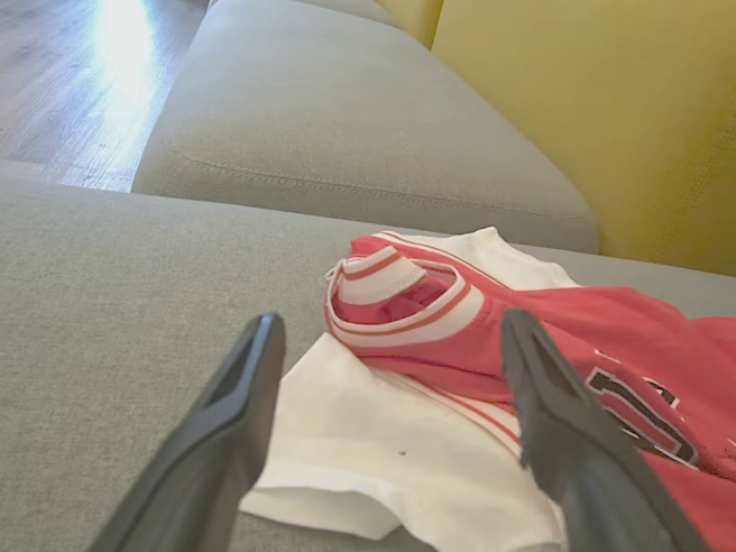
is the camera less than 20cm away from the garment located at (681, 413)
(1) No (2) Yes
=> (1)
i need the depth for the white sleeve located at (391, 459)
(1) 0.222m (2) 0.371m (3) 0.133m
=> (1)
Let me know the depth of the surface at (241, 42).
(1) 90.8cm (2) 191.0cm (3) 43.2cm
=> (1)
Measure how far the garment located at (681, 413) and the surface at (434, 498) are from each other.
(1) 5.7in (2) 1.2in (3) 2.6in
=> (1)
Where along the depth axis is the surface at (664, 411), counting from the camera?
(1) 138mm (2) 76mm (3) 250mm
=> (3)
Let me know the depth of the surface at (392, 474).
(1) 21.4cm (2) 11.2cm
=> (1)
